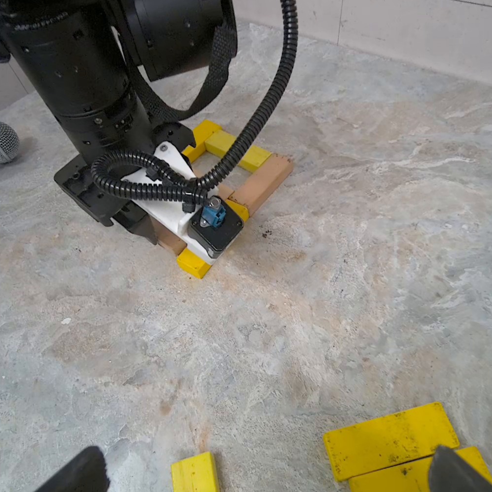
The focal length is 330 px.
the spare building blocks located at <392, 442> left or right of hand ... Right
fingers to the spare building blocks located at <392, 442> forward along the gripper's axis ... 10 centimetres
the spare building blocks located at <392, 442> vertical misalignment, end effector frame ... 12 centimetres down
